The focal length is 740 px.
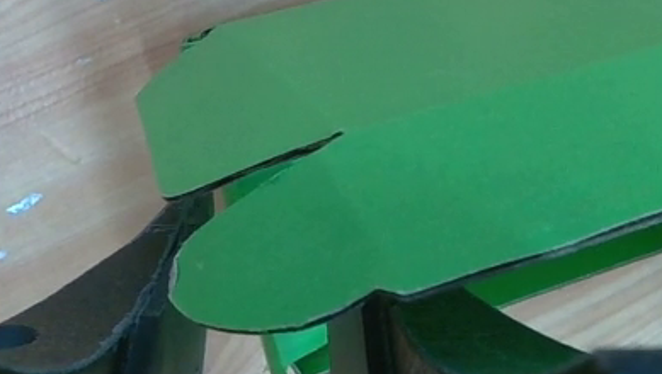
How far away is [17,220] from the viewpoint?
173 mm

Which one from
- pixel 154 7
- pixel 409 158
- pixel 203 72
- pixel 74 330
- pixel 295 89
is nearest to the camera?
pixel 74 330

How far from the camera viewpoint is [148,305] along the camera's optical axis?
8.5cm

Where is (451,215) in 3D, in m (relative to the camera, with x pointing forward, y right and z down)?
(0.093, 0.015, 0.003)

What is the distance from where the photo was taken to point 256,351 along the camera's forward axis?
0.654ft

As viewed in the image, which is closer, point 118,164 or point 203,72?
point 203,72

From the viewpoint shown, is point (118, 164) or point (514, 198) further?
point (118, 164)

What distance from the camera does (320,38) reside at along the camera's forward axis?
0.151 meters

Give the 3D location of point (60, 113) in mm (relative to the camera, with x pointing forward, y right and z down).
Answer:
(169, -64, -17)

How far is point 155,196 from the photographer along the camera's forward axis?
0.181m

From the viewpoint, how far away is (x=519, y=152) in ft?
0.323

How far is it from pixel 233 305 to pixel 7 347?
29mm

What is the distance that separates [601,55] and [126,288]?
0.253 ft

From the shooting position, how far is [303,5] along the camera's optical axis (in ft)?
0.586

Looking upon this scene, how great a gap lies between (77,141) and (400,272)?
0.109m

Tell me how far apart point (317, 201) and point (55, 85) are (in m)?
0.097

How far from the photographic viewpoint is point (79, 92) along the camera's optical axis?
6.67 inches

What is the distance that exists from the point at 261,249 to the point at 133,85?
93 mm

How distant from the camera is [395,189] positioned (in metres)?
0.097

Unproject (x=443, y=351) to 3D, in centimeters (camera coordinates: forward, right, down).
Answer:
(7.4, 1.1, 1.6)

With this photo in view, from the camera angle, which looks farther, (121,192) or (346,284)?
(121,192)

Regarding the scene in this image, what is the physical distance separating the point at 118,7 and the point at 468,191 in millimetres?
108

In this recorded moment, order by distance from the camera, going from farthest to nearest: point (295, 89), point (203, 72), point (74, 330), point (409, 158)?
point (203, 72) > point (295, 89) > point (409, 158) > point (74, 330)
